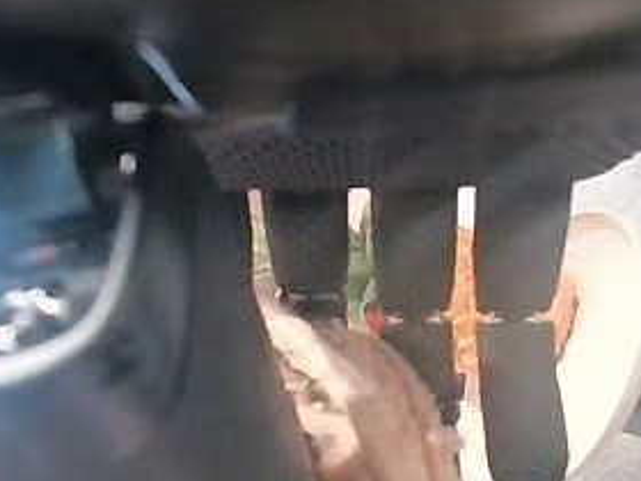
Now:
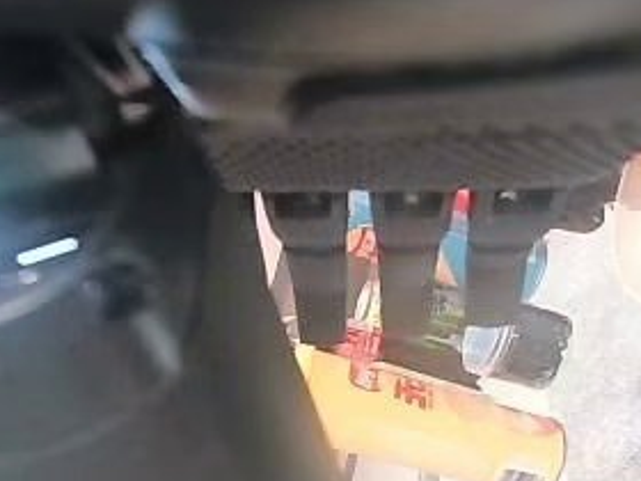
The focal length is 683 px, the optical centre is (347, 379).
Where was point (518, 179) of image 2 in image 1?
on the gripper
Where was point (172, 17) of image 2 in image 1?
on the gripper
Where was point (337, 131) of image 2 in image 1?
on the gripper
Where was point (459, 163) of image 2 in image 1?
on the gripper
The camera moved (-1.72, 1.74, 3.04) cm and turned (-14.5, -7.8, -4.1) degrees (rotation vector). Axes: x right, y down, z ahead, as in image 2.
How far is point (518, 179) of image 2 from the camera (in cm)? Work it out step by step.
Match in image 1: it moves with the camera, so can't triangulate
Estimated depth ≈ 6.9 cm
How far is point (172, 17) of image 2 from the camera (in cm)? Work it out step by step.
Match in image 1: it moves with the camera, so can't triangulate
Estimated depth ≈ 4.9 cm
